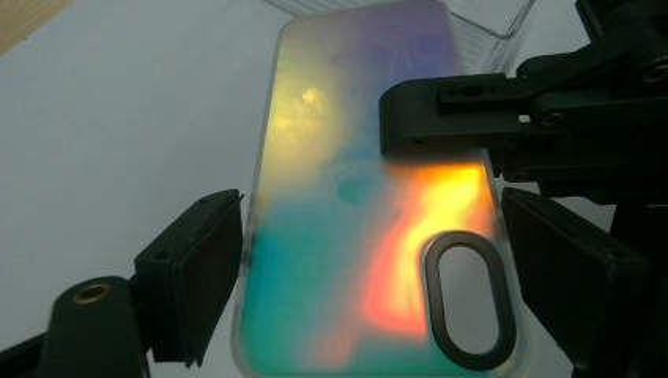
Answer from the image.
Using depth, how far is the iridescent phone case at (355,219) from the spot at pixel (16,333), in mm? Format: JSON Answer: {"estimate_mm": 256}
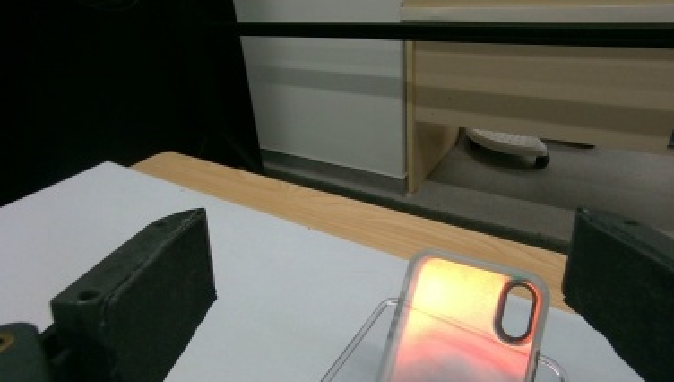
Using depth, how far is the case at (463,343) from the wooden desk at (569,83), in mm? Format: JSON Answer: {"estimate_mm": 1173}
